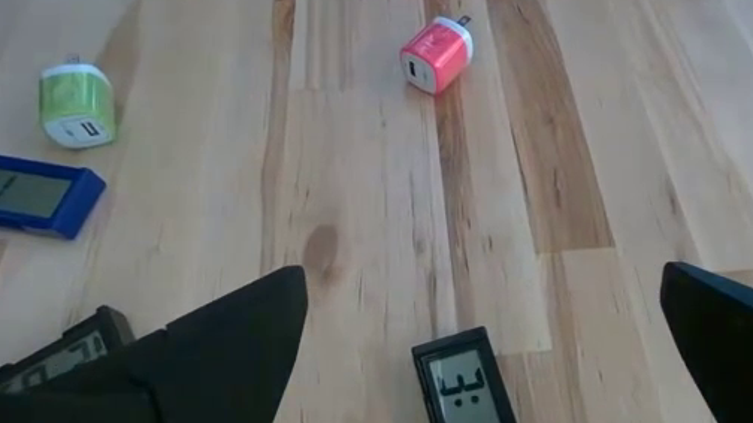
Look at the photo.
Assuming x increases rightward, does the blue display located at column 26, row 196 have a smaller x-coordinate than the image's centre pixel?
yes
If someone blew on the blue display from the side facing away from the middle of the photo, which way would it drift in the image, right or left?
right
